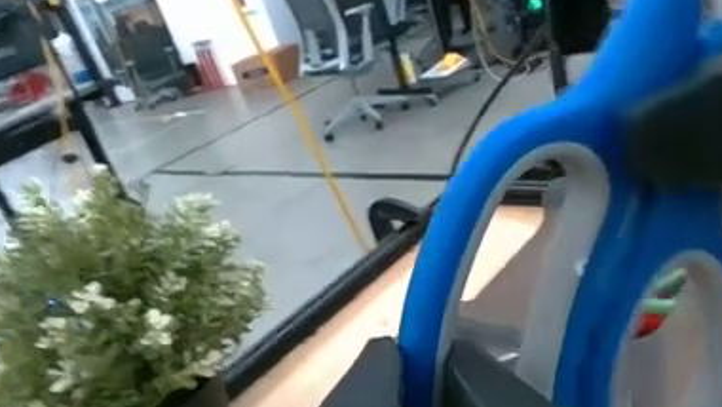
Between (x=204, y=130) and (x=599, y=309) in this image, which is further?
(x=204, y=130)

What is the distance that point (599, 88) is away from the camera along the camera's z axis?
0.10 m

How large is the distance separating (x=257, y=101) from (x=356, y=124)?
1.37m

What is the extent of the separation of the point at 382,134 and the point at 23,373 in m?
3.82

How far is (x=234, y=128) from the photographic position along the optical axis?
5.26m

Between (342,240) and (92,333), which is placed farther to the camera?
(342,240)

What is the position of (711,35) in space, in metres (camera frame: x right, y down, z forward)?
(0.057, -0.027, 0.101)

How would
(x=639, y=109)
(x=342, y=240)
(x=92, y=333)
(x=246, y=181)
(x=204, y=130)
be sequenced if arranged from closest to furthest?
1. (x=639, y=109)
2. (x=92, y=333)
3. (x=342, y=240)
4. (x=246, y=181)
5. (x=204, y=130)

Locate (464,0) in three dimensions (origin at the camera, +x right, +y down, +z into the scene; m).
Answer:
(0.749, -1.456, 4.571)

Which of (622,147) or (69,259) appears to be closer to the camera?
(622,147)

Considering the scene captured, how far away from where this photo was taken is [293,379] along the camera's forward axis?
1.639 feet

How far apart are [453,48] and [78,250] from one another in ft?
14.91

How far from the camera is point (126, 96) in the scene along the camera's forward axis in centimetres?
532.5

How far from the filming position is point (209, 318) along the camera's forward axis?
35.3cm

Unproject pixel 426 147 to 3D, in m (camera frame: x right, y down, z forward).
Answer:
(0.373, -0.313, 3.545)

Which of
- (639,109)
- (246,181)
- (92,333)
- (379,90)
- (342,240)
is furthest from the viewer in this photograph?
(379,90)

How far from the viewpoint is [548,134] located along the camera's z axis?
0.326 ft

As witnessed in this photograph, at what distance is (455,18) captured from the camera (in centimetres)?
463.4

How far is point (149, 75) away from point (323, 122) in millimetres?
1779

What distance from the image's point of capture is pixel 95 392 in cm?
32.8

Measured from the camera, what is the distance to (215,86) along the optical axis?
18.987 ft

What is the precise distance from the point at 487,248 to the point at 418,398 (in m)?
0.51

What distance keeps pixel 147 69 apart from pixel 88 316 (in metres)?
5.43
